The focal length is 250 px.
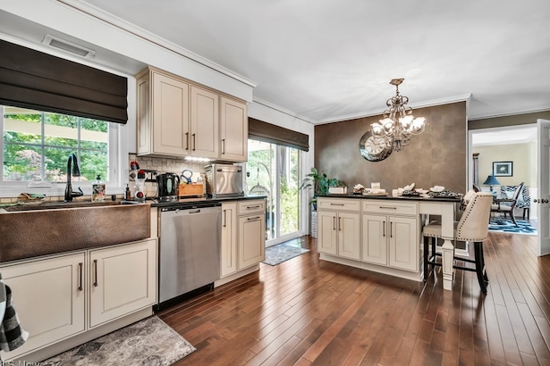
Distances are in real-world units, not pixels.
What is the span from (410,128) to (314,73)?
4.58 feet

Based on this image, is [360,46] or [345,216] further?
[345,216]

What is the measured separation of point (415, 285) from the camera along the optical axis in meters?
2.77

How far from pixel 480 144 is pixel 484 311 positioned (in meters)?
8.31

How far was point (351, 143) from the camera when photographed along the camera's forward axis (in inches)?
197

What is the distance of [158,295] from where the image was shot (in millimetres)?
2187

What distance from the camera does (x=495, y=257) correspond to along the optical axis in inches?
147

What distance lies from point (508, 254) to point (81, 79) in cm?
594

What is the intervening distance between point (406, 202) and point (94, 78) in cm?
344

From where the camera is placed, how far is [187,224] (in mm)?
2390

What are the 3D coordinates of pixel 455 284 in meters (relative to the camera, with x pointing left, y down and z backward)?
(-2.03, 1.14, -2.77)

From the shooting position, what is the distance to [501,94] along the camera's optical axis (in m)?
3.82

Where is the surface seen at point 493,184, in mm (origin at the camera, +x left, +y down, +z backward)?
(-6955, 42, -7901)

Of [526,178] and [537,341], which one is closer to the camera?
[537,341]

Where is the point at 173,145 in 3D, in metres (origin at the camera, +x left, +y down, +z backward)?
(1.05, -0.38, -2.59)

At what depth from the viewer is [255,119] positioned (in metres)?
4.00

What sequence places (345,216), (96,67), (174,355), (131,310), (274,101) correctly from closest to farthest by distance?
(174,355) → (131,310) → (96,67) → (345,216) → (274,101)

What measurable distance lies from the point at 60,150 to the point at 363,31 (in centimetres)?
294

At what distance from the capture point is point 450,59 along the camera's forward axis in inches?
108

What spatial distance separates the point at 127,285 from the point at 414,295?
8.76 ft

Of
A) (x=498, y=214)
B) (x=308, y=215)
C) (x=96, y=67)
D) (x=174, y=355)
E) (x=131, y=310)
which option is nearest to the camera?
(x=174, y=355)

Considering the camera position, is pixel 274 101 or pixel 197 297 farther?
pixel 274 101

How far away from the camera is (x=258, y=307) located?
2309mm
